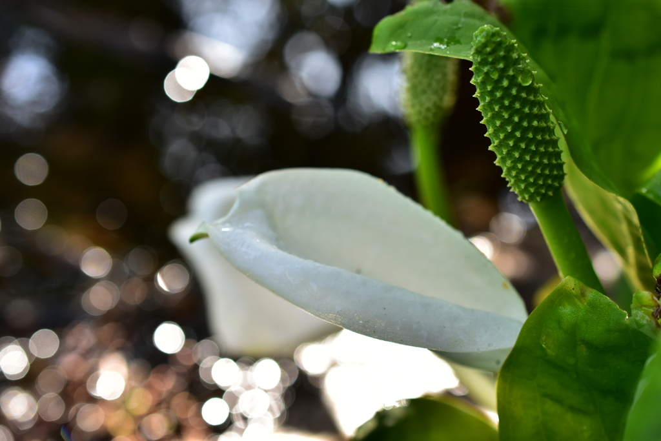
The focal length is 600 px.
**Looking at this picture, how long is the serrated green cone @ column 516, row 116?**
~2.1 in

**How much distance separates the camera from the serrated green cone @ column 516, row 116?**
~6.8 in

